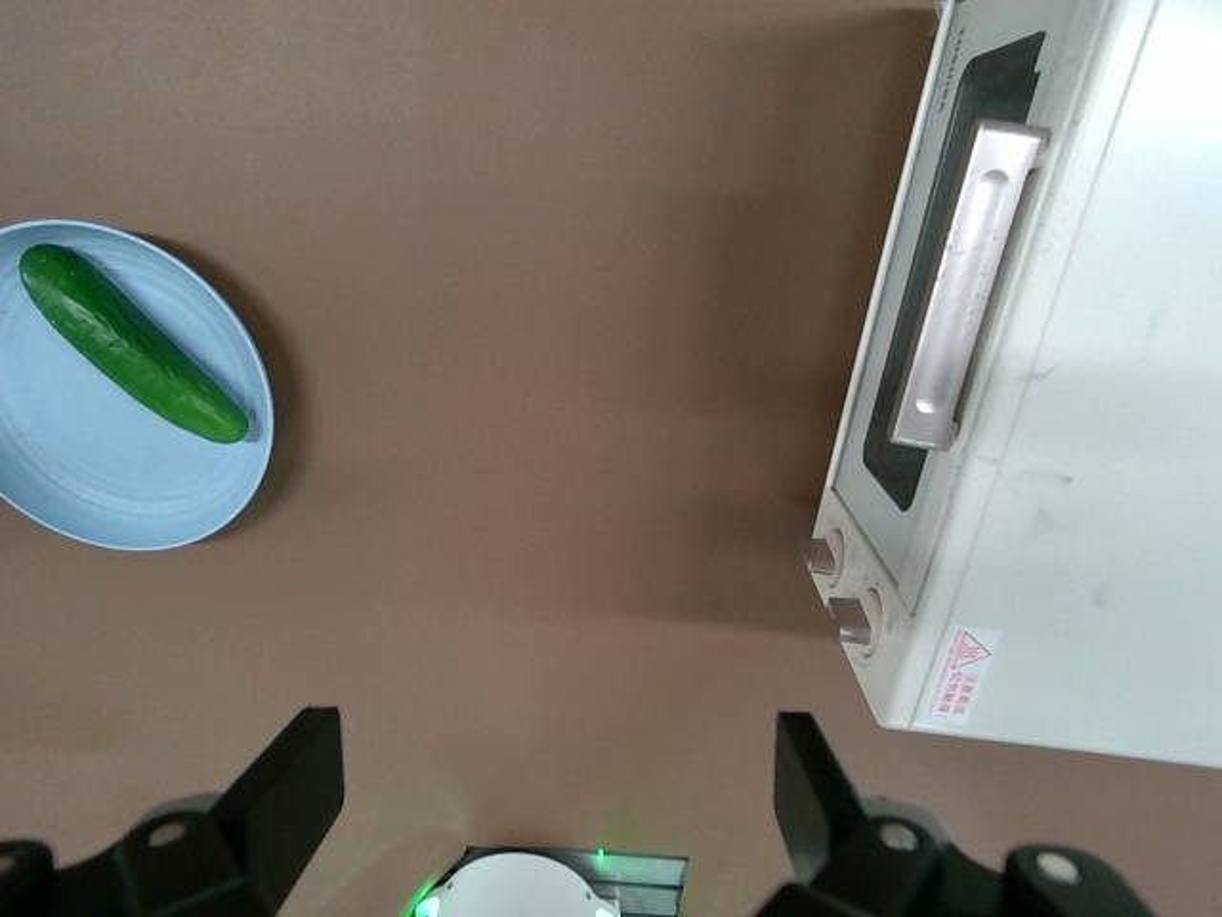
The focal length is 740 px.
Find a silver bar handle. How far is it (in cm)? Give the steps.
Location: (1007, 151)
Endpoints: (918, 446), (1014, 125)
Size in the image = sqrt((1014 - 918)^2 + (446 - 125)^2) = 335 px
Physical size ≈ 13.2 cm
Distance = focal length * physical size / size in the image = 740 * 13.2 / 335 = 29.2 cm
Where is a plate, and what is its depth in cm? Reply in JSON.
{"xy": [96, 467], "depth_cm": 52.3}
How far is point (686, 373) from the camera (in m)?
0.508
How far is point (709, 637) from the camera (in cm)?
58.4
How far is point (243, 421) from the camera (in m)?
0.496
